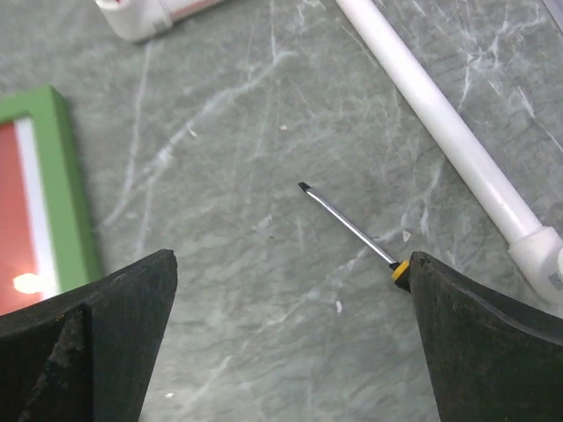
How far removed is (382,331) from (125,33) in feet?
1.10

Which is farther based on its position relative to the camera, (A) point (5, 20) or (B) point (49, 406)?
(A) point (5, 20)

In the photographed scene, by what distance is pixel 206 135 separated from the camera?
0.34m

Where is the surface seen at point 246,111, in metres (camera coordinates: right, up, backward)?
(-0.029, 0.086, -0.342)

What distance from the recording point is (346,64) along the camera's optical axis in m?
0.35

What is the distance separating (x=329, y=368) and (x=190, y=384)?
9.5 cm

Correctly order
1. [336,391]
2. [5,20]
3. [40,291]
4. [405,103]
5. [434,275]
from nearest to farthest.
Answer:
[434,275]
[336,391]
[40,291]
[405,103]
[5,20]

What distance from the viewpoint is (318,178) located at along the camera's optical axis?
1.034 ft

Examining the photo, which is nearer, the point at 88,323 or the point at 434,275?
the point at 88,323

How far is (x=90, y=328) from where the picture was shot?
0.307 feet

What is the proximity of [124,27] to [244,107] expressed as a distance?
130 millimetres

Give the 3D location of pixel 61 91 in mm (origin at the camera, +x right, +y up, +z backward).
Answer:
(-198, 108, -366)

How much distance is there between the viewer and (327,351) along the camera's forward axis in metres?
0.27

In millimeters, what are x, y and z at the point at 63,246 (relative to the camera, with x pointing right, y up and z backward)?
(-160, -26, -299)

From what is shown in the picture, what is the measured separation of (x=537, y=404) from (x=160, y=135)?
0.33 metres

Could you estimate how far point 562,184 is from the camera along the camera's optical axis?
0.29m

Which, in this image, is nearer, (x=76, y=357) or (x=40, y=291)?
(x=76, y=357)

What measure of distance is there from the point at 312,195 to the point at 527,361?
0.24 m

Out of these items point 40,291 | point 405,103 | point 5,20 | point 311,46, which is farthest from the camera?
point 5,20

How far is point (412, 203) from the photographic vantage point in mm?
301

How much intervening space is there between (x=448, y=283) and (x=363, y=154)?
225 millimetres

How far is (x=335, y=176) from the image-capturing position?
0.31 m

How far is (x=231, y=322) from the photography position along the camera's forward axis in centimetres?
28.3
